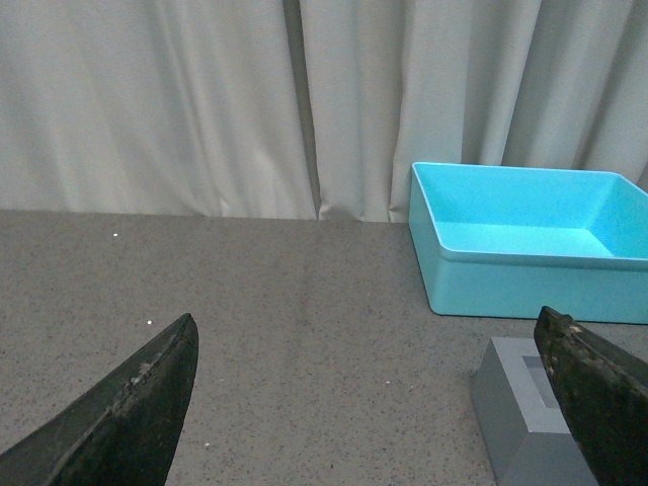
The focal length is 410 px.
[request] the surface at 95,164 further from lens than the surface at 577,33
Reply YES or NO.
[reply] YES.
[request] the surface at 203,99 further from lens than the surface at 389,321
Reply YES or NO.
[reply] YES.
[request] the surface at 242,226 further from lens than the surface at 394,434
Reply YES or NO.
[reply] YES.
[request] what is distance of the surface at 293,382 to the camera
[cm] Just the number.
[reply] 41
